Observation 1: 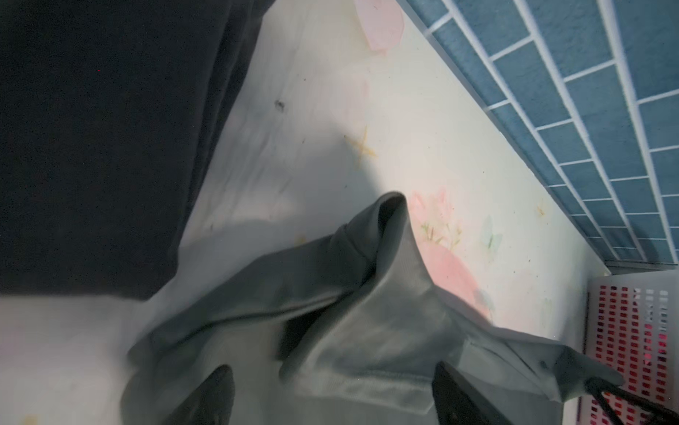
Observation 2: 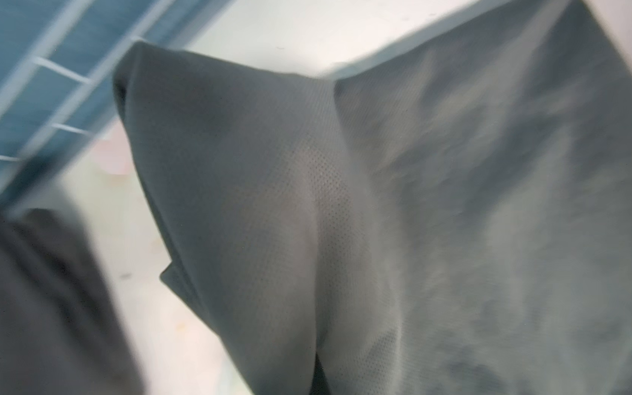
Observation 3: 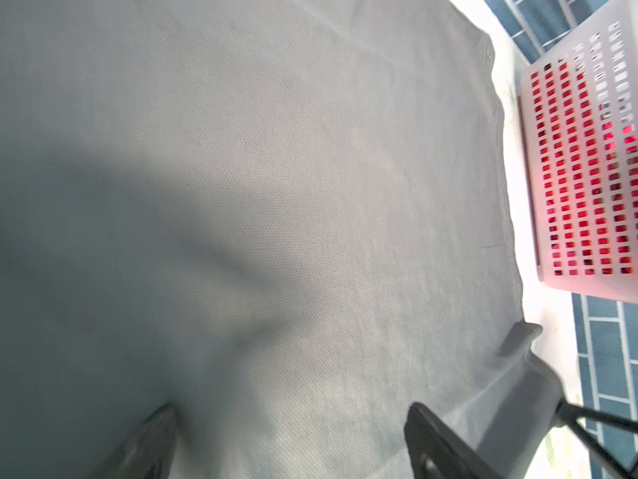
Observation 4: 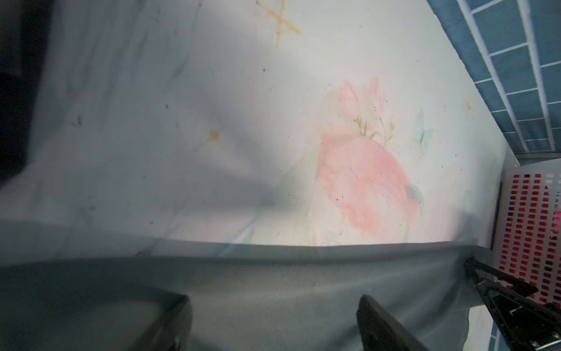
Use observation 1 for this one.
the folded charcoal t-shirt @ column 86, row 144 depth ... 0.073 meters.
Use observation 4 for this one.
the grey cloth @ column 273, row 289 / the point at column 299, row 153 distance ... 0.086 meters.
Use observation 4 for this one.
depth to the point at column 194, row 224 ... 0.099 meters.
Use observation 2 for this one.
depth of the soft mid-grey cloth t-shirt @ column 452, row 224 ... 0.144 meters.
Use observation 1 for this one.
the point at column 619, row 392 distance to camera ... 0.311 meters.
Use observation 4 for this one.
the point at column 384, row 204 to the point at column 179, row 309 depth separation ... 0.114 meters.
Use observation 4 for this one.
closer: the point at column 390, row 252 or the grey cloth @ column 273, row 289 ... The grey cloth @ column 273, row 289.
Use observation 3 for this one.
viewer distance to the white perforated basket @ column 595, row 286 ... 0.350 meters.
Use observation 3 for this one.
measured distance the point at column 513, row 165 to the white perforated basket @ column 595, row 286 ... 0.162 meters.
